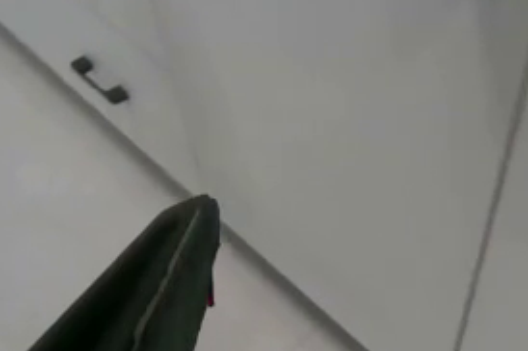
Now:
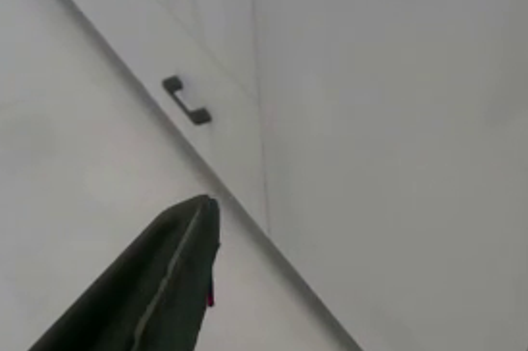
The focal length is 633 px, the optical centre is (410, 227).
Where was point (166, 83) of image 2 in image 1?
[75, 65]
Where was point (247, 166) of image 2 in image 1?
[173, 139]
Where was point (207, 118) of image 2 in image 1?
[124, 96]
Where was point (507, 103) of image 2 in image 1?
[408, 33]
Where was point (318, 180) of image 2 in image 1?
[244, 142]
